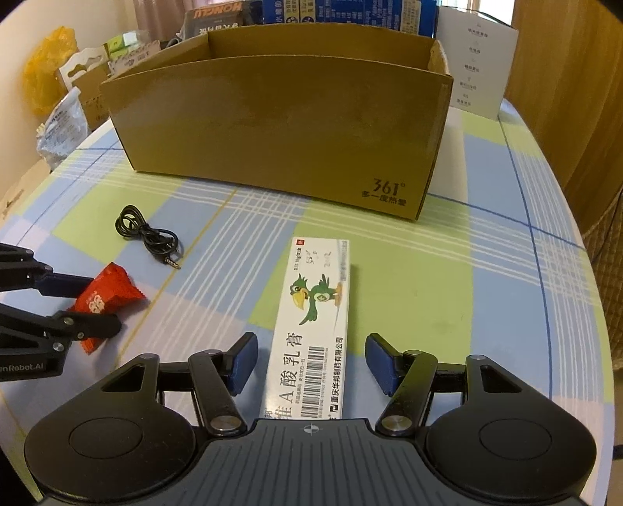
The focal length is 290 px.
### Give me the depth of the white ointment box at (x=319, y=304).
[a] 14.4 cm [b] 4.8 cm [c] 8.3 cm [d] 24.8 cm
[a]

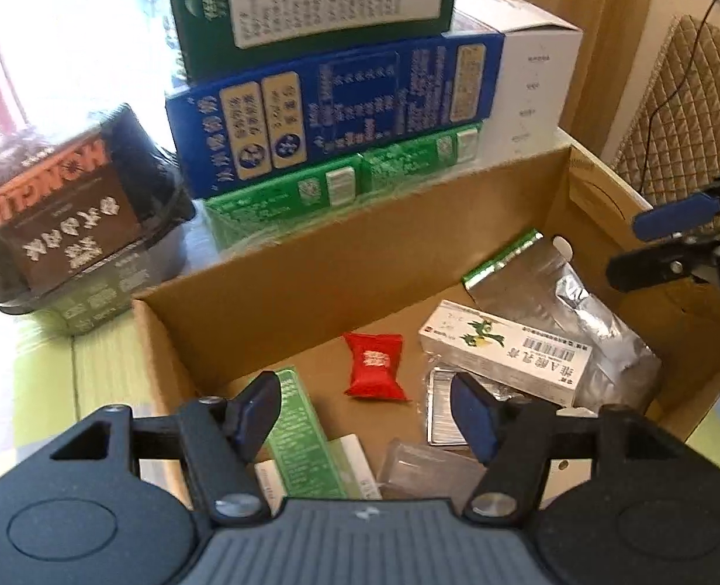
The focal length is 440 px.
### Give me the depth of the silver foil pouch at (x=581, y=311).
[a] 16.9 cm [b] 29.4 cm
[b]

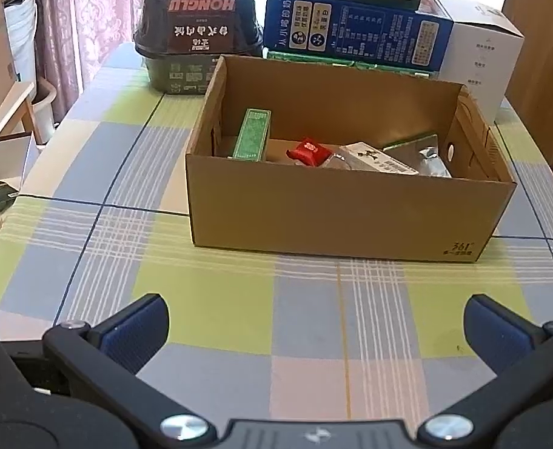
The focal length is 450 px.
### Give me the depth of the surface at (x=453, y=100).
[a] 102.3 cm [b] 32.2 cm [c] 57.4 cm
[c]

